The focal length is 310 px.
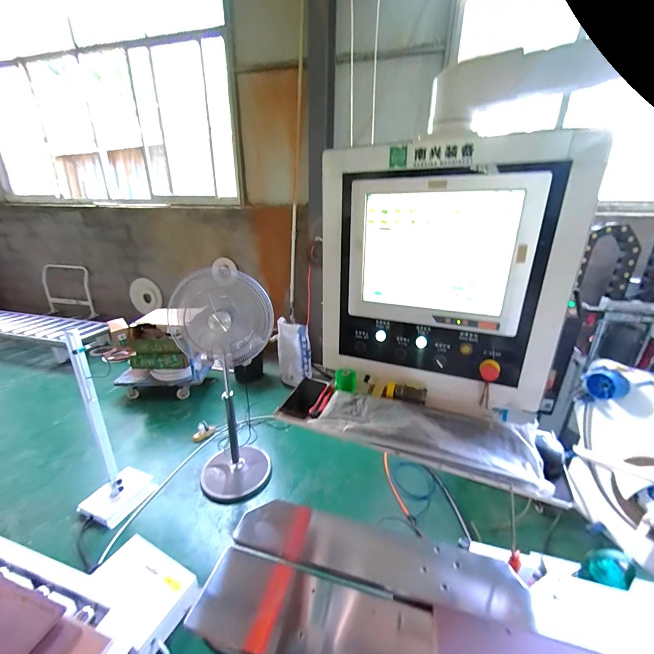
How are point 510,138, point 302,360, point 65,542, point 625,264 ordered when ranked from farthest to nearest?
point 302,360, point 625,264, point 65,542, point 510,138

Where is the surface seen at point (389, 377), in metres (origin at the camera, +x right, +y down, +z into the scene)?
(0.178, 0.143, 0.867)

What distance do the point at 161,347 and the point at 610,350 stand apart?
2.970m

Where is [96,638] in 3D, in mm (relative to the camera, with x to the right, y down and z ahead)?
(-542, 732, 722)

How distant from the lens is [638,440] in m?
1.349

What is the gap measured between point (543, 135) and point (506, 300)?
0.336 metres

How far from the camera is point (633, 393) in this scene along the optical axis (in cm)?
133.3

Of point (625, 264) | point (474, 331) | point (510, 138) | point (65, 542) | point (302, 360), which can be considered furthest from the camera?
point (302, 360)

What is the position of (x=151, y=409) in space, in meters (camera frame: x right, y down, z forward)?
(-1.341, 0.632, 2.345)

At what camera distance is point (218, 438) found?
2132 mm

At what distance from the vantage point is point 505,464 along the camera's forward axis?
605 mm

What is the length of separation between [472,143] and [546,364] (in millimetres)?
526

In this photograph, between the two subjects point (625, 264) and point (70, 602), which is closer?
point (70, 602)

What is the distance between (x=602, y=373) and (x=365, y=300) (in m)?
1.365

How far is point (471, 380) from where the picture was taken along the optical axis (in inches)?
31.27

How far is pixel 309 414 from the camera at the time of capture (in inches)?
30.81

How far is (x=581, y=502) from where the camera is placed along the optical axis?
1.619 metres

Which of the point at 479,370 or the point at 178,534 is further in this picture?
the point at 178,534

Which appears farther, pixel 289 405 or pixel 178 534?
pixel 178 534

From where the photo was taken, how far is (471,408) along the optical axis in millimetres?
789

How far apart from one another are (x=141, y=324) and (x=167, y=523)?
1.350 m

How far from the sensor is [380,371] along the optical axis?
0.894m

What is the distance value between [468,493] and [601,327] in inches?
48.67
